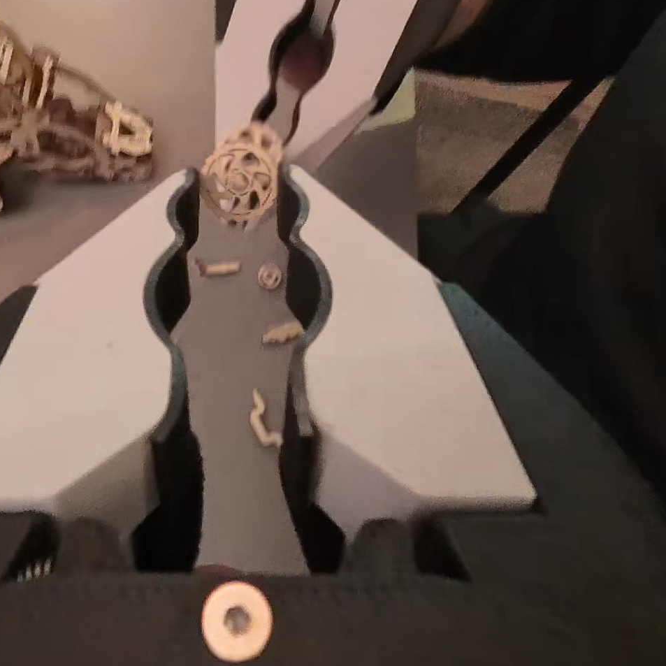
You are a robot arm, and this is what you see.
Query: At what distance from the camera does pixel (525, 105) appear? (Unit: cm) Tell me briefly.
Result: In camera coordinates, pixel (525, 105) has a depth of 148.6 centimetres.
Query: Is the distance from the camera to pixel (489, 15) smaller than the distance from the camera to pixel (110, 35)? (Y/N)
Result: Y
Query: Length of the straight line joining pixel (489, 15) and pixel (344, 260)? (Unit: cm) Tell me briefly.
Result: The distance from pixel (489, 15) to pixel (344, 260) is 24.8 centimetres.
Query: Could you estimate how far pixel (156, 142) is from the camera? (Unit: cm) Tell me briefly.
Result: Judging by eye, pixel (156, 142) is 31.7 centimetres from the camera.
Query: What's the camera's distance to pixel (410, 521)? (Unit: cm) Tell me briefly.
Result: The z-distance from the camera to pixel (410, 521) is 6.9 centimetres.
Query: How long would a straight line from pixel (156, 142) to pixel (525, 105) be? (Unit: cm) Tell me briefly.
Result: Pixel (156, 142) and pixel (525, 105) sit about 140.2 centimetres from each other.
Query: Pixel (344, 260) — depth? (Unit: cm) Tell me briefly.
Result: Measured from the camera, pixel (344, 260) is 10.0 centimetres away.
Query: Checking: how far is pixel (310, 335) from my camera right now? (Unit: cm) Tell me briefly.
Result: Looking through the camera, pixel (310, 335) is about 8.8 centimetres away.
